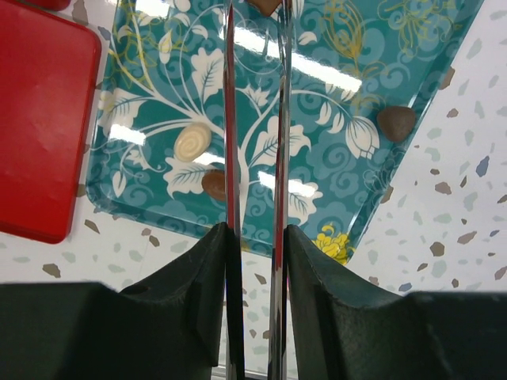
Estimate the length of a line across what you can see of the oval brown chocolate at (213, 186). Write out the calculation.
True size ≈ 2.5 cm
Edges: (213, 170), (213, 198)
Size in the image = 198 - 170 = 28 px
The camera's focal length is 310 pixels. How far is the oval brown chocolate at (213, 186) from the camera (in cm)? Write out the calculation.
Distance from the camera = focal length · true size / size in the image = 310 · 2.5 / 28 = 27.7 cm
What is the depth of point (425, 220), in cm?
33.4
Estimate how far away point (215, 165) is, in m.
0.290
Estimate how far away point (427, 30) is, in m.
0.262
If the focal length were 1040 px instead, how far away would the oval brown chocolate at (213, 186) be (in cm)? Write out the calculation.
Distance from the camera = focal length · true size / size in the image = 1040 · 2.5 / 28 = 92.9 cm
